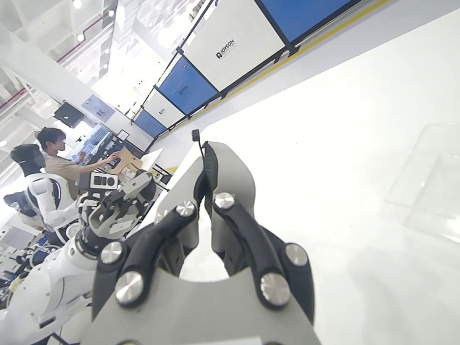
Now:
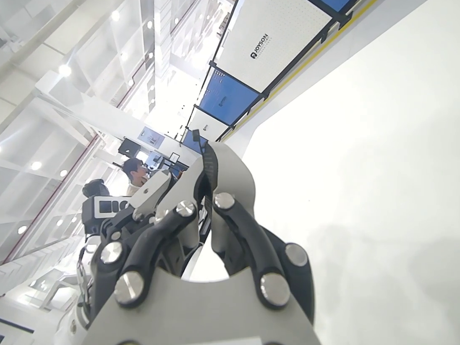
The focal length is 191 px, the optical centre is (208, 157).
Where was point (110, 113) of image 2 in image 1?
[47, 66]
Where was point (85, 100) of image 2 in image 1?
[15, 44]
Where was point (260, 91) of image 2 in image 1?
[219, 90]
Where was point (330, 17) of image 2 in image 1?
[283, 44]
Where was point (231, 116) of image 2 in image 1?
[189, 106]
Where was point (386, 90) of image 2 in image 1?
[272, 129]
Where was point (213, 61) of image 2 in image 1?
[181, 47]
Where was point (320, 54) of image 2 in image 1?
[270, 73]
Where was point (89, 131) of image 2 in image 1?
[13, 82]
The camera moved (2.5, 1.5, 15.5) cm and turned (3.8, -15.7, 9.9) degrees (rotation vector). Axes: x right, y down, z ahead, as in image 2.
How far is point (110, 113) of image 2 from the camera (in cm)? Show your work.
Same point in image 1: (47, 66)
Lens distortion: too large to triangulate
Depth by eye ≈ 515.1 cm
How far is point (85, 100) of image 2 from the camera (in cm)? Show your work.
Same point in image 1: (15, 44)
Lens distortion: too large to triangulate
Depth by eye ≈ 498.4 cm
